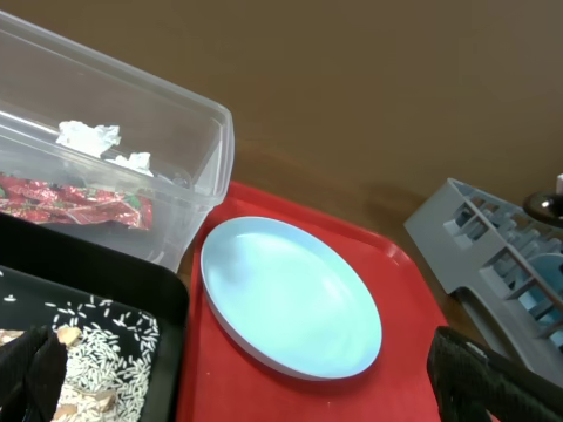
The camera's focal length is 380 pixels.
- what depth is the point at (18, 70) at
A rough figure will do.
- 35 cm.
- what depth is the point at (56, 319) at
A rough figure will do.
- 24 cm.
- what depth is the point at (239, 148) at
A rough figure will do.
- 59 cm.
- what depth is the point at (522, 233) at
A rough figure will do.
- 67 cm.
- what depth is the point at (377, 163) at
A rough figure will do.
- 67 cm.
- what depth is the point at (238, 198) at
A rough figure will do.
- 47 cm.
